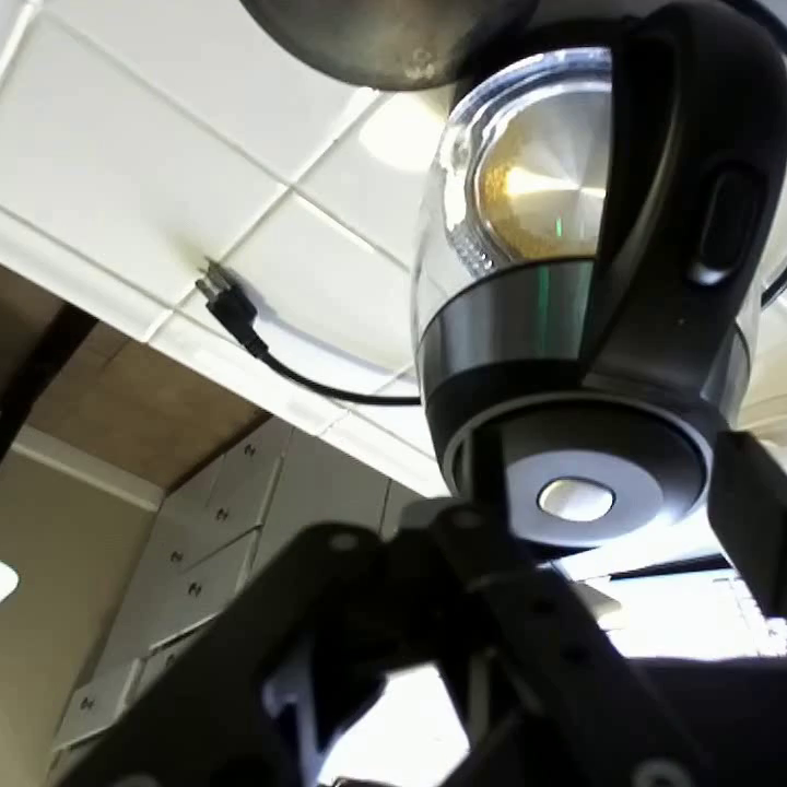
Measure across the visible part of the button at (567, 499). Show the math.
Physical span ≈ 2.7 cm
Opposite edges: (539, 496), (612, 504)
Span in pixels = sqrt((612 - 539)^2 + (504 - 496)^2) = 73 px
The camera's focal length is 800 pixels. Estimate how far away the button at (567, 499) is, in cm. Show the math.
Distance from the camera = focal length * physical span / span in pixels = 800 * 2.7 / 73 = 29.6 cm
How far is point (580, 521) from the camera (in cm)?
30.8
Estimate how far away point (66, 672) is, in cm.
222.8
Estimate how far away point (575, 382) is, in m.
0.264
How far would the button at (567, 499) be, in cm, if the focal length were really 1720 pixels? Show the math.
Distance from the camera = focal length * physical span / span in pixels = 1720 * 2.7 / 73 = 63.6 cm
